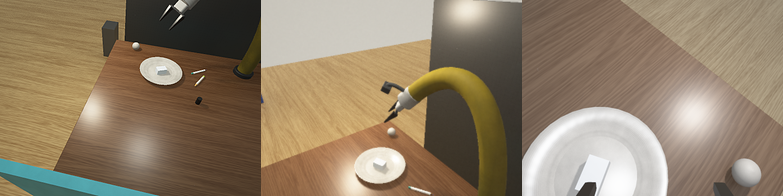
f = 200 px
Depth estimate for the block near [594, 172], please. approximately 269 millimeters
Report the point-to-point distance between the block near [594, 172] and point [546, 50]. approximately 239 millimeters
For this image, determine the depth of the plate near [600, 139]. approximately 312 millimeters
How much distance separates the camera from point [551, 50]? approximately 370 millimeters
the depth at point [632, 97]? approximately 351 millimeters
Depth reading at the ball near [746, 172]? approximately 283 millimeters
